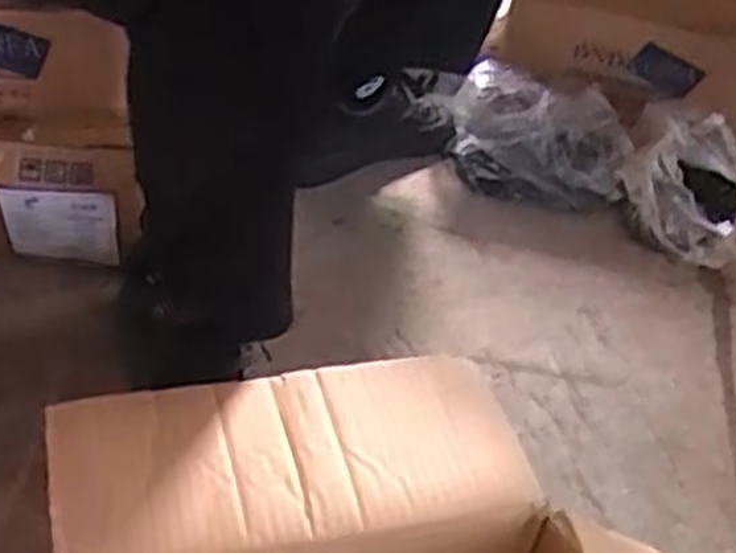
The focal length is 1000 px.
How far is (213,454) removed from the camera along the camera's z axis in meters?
0.62

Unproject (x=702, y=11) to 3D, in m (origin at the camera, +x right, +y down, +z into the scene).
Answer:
(0.364, -0.288, 1.093)

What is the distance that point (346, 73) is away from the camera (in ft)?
3.26

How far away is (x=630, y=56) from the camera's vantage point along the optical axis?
1190mm

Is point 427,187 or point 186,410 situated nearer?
point 186,410

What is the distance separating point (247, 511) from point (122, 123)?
17.19 inches

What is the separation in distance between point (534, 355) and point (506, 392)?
62 millimetres

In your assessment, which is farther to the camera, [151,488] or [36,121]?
[36,121]

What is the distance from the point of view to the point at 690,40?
1.15 metres

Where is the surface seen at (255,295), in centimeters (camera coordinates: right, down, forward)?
(-8.3, 1.4, 73.5)

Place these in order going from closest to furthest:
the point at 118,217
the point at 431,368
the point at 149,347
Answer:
1. the point at 431,368
2. the point at 149,347
3. the point at 118,217

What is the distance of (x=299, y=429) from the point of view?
2.141ft

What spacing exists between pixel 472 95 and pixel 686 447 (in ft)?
1.55

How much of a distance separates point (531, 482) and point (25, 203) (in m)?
0.50

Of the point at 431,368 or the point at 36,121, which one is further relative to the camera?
the point at 36,121

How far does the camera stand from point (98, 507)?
0.59 m

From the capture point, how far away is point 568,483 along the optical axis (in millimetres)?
815

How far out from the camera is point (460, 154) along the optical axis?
1.13 metres

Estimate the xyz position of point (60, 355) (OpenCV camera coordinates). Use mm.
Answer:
(-267, 68, 859)

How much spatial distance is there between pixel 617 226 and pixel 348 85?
32.8 centimetres

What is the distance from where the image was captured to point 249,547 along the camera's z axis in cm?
58.1

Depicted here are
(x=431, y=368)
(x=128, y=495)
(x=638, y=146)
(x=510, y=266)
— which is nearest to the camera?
(x=128, y=495)

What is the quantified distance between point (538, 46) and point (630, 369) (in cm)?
45.9
